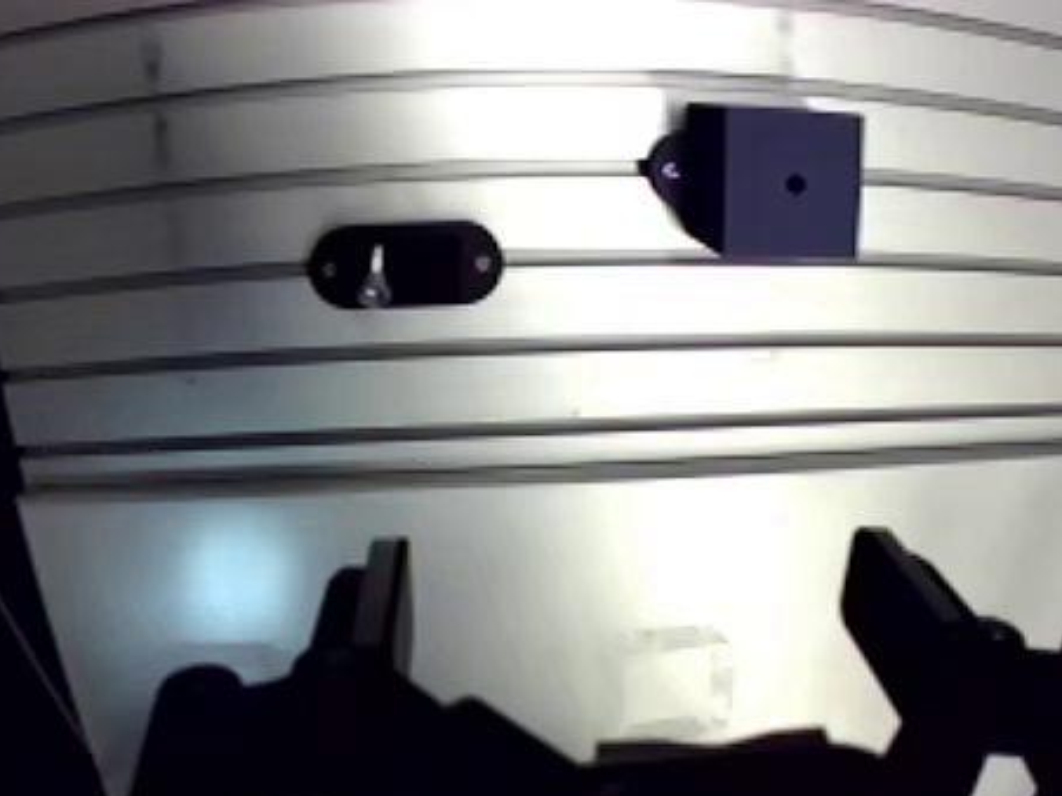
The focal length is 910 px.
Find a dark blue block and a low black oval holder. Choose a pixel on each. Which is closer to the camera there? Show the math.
Dark blue block: pixel (773, 158), depth ≈ 40.2 cm
Low black oval holder: pixel (382, 264), depth ≈ 46.9 cm
Depths: 40.2 < 46.9
Answer: dark blue block
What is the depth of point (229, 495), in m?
0.522
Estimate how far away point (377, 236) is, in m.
0.471
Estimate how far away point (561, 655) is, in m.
0.581
